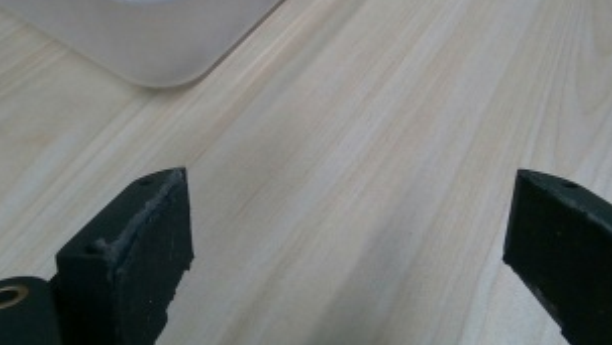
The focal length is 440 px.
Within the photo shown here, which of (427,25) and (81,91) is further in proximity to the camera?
(427,25)

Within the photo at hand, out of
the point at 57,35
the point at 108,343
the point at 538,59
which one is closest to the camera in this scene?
the point at 108,343

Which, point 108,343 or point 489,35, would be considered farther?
point 489,35

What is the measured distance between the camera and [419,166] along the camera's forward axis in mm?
167

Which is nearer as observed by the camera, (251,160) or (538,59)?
(251,160)

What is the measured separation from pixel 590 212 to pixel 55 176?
156 millimetres

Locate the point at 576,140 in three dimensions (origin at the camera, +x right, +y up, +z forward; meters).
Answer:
(0.113, 0.014, 0.180)

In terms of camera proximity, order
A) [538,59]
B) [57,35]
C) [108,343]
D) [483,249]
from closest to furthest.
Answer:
[108,343], [483,249], [57,35], [538,59]

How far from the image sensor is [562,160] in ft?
0.570

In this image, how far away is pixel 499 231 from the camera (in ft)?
0.512

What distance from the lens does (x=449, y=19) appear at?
21.2 cm

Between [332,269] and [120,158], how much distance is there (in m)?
0.085

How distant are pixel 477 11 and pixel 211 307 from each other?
0.186 m

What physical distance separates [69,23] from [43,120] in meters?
0.037

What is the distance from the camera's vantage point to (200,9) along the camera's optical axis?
0.140m

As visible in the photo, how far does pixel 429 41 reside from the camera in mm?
202

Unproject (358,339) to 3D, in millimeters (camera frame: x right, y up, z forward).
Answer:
(16, -51, 134)

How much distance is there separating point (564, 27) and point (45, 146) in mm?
239

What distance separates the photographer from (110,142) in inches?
6.34

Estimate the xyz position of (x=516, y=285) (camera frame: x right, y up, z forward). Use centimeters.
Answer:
(7.1, -3.8, 14.6)

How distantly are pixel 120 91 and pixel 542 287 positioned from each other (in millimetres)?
159

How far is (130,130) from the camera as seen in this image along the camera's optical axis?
16.4 centimetres

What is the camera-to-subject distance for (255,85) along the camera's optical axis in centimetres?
18.0
